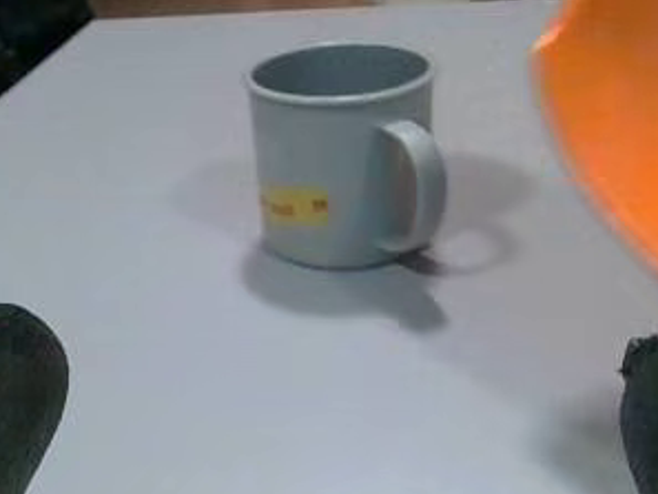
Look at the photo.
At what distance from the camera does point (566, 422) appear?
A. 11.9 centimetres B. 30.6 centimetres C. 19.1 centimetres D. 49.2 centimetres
B

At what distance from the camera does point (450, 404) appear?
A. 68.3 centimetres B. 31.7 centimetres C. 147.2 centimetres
B

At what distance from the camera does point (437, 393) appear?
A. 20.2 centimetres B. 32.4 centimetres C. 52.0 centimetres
B

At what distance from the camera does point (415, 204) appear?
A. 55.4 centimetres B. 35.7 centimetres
B

